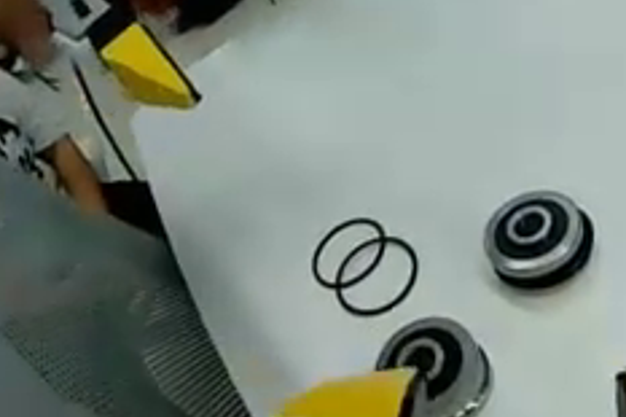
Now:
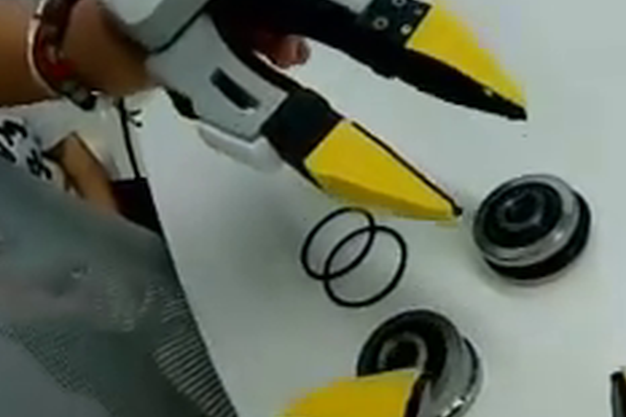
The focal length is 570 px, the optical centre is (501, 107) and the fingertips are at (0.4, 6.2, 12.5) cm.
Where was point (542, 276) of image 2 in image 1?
[549, 286]
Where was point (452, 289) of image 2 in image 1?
[463, 298]
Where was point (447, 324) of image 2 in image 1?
[461, 330]
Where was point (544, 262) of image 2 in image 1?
[550, 273]
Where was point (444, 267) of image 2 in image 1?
[455, 277]
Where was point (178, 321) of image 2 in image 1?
[171, 324]
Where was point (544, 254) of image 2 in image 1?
[551, 266]
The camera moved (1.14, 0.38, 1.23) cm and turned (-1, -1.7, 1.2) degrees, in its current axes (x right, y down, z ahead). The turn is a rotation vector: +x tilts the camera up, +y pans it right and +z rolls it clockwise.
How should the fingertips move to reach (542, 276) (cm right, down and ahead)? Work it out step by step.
In image 1: (549, 286)
Lens distortion: small
With the camera's turn undone = (549, 286) rotated by (1, 1.7, -1.2) degrees = (569, 274)
Parallax in x = 569 - 542 = 27 px
Pixels from centre = 569 - 501 = 68 px
Depth = (focal length · move right - pixels from centre · move ahead) / parallax = (570 · 1.14 - 68 · 1.23) / 27 = (649.8 - 83.64) / 27 = 566.16 / 27 = 21.0 cm
Right of the camera ≈ 1.6 cm
Down from the camera ≈ 6.4 cm
Offset = (right, down, depth) - fingertips = (1.6, 6.4, 21.0) - (0.4, 6.2, 12.5) = (1.2, 0.2, 8.5) cm
Is that point where the fingertips would close? no
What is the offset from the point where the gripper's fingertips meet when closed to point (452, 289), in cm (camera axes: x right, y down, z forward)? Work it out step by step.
In image 1: (463, 298)
Lens distortion: small
With the camera's turn undone = (463, 298) rotated by (1, 1.7, -1.2) degrees = (484, 287)
Parallax in x = 484 - 452 = 32 px
Pixels from centre = 484 - 501 = -17 px
Depth = (focal length · move right - pixels from centre · move ahead) / parallax = (570 · 1.14 - (-17) · 1.23) / 32 = (649.8 - (-20.91)) / 32 = 670.71 / 32 = 21.0 cm
Right of the camera ≈ -1.9 cm
Down from the camera ≈ 6.9 cm
Offset = (right, down, depth) - fingertips = (-1.9, 6.9, 21.0) - (0.4, 6.2, 12.5) = (-2.3, 0.7, 8.5) cm
Is that point where the fingertips would close? no
